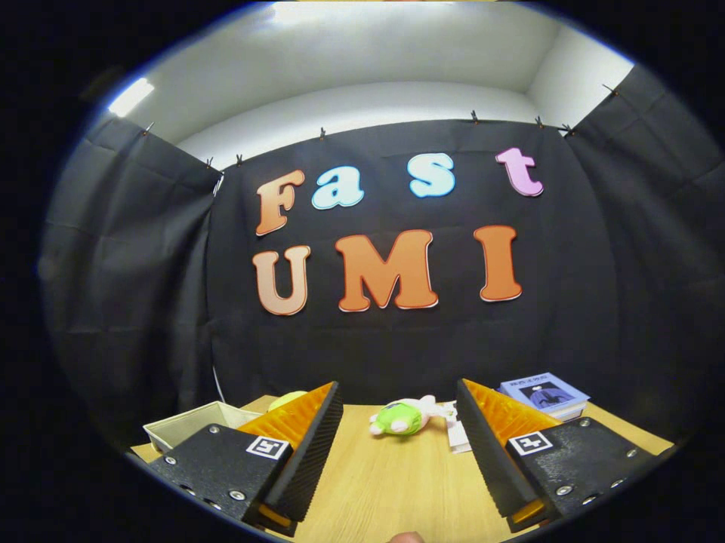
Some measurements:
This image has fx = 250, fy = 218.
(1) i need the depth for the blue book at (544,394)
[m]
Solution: About 0.394 m
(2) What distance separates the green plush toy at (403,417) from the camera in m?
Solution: About 0.476 m
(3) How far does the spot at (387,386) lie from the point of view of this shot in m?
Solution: About 0.821 m
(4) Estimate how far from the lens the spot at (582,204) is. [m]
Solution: About 0.711 m
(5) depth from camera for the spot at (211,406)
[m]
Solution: About 0.420 m
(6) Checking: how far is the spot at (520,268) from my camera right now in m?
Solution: About 0.775 m
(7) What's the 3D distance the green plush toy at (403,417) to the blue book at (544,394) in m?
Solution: About 0.349 m
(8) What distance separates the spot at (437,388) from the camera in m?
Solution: About 0.774 m
